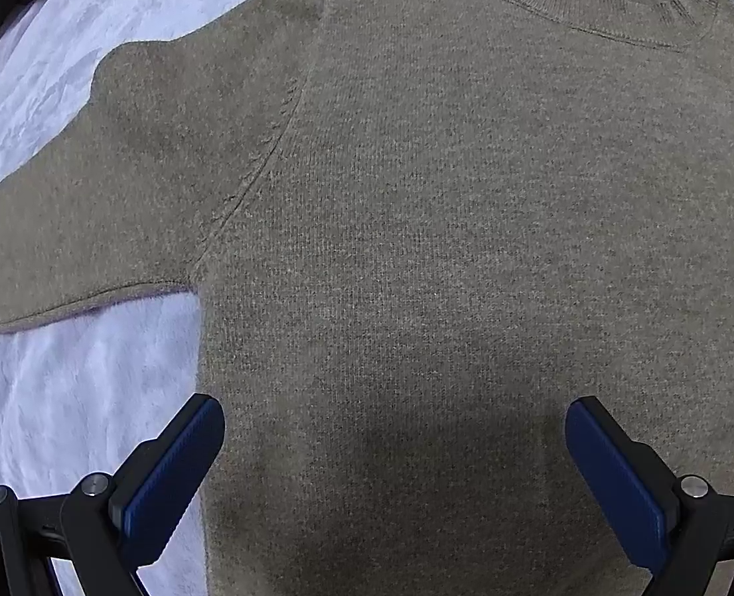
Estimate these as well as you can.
The distance from the camera to point (81, 376) is nineteen centimetres.
Point (293, 518) sits fourteen centimetres from the camera.
The nearer to the camera, of point (243, 359) and point (595, 349), is point (595, 349).
The distance from point (595, 349) to point (81, 376) is twenty-five centimetres.
Along the camera's viewing axis, point (400, 551) is thirteen centimetres out.
